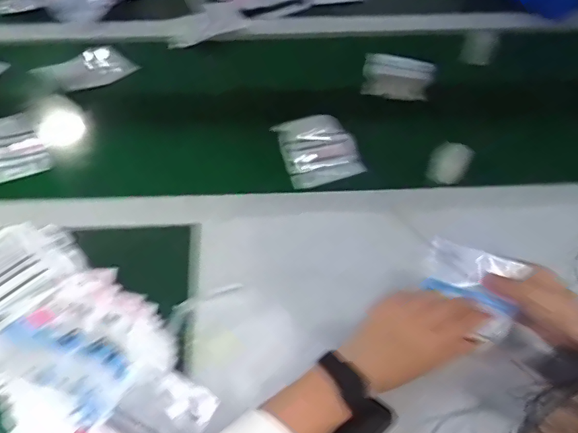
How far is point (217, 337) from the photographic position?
22.96 inches

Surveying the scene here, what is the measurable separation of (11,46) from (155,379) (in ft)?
2.752

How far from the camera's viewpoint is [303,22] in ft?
3.271

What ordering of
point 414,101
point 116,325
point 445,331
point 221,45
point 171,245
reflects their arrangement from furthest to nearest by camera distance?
point 221,45
point 414,101
point 171,245
point 116,325
point 445,331

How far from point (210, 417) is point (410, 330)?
225mm

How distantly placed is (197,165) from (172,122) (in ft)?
0.333

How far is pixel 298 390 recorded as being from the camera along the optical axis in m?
0.462

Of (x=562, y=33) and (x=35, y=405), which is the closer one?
(x=35, y=405)

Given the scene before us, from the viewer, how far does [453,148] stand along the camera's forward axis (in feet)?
2.338

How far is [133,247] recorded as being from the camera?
0.728 metres

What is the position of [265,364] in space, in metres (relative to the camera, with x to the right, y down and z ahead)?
(-0.026, 0.165, 0.557)

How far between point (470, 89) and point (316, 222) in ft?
1.619

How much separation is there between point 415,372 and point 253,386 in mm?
175

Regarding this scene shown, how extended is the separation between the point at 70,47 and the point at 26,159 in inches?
13.76

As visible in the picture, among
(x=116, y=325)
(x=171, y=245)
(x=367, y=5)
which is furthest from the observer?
(x=367, y=5)

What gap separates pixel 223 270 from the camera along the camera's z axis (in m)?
0.615

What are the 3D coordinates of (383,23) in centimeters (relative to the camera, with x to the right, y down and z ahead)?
(19.4, -39.6, 102.5)

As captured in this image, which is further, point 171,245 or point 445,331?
point 171,245

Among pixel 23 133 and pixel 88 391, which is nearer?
pixel 88 391

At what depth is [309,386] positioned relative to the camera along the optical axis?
0.459 m

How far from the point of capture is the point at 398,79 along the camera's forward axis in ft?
2.892

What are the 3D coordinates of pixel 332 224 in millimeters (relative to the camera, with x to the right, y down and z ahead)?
(59, 11, 678)

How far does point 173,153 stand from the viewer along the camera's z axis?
3.405 feet
